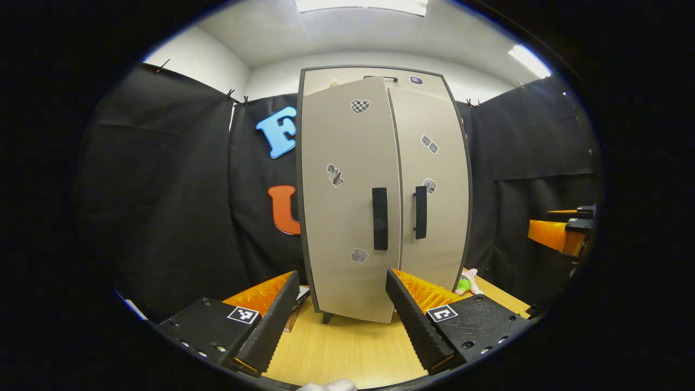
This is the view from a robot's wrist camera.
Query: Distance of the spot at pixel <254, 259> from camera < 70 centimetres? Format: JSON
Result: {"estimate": false}
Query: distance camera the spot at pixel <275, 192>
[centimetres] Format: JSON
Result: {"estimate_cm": 95.9}
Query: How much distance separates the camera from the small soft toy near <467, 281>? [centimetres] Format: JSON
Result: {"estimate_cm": 59.9}
